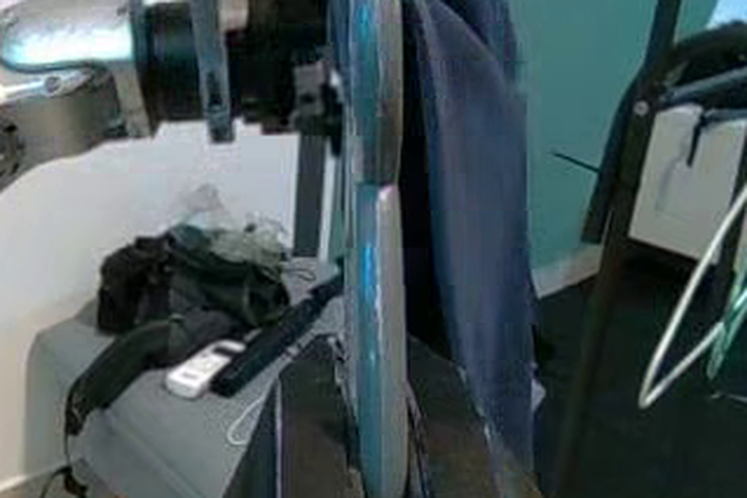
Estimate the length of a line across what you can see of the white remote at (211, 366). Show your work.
True size ≈ 8.8 cm
Edge pixels: (171, 392), (242, 347)
Size in the image = sqrt((242 - 171)^2 + (392 - 347)^2) = 84 px
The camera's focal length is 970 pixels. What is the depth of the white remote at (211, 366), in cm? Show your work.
Depth = focal length * true size / size in the image = 970 * 8.8 / 84 = 101.6 cm
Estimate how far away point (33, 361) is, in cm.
109.6
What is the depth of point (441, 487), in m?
0.076
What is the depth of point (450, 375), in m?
0.089
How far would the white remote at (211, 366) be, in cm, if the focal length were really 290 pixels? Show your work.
Depth = focal length * true size / size in the image = 290 * 8.8 / 84 = 30.4 cm
